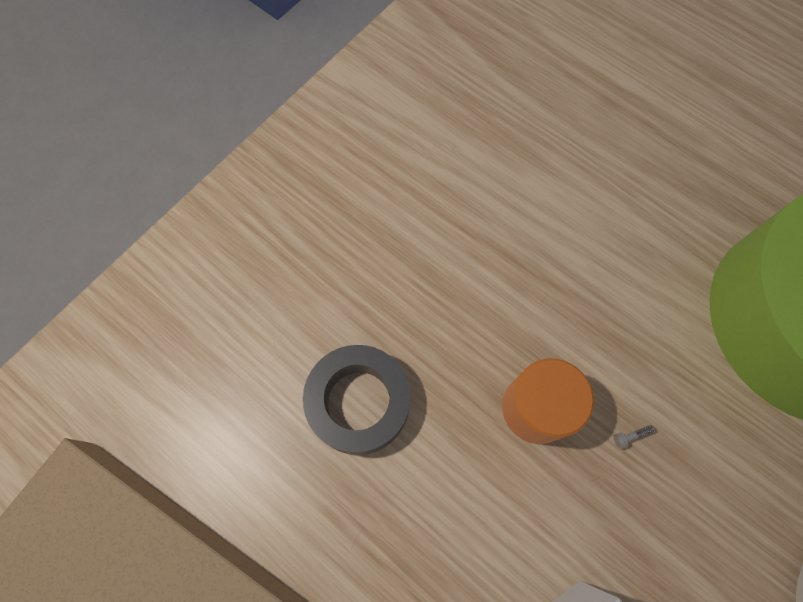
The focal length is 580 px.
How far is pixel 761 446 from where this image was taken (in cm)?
29.5

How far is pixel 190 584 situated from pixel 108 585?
35 millimetres

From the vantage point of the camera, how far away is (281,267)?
324 millimetres

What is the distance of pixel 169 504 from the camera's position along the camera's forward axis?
27.6 centimetres

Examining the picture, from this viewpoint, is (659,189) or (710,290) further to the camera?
(659,189)

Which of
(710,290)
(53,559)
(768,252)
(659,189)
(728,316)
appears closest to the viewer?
(53,559)

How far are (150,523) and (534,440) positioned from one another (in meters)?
0.18

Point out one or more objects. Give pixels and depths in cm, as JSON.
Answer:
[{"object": "bolt", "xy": [632, 436], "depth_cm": 29.0}]

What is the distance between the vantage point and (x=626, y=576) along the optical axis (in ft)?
0.90

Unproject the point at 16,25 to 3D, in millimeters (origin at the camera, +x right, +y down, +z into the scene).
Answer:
(-940, -674, 1419)

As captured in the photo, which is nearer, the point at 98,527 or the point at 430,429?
the point at 98,527

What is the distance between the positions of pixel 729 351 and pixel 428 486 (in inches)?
6.79

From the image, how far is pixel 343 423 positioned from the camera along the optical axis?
0.30 metres

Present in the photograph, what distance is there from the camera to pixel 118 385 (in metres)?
0.30

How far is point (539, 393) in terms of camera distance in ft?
0.87

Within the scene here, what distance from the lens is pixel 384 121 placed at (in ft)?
1.17

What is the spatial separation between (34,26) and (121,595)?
5.305ft

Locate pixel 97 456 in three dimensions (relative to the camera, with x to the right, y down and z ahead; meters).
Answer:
(-0.143, 0.073, 0.273)
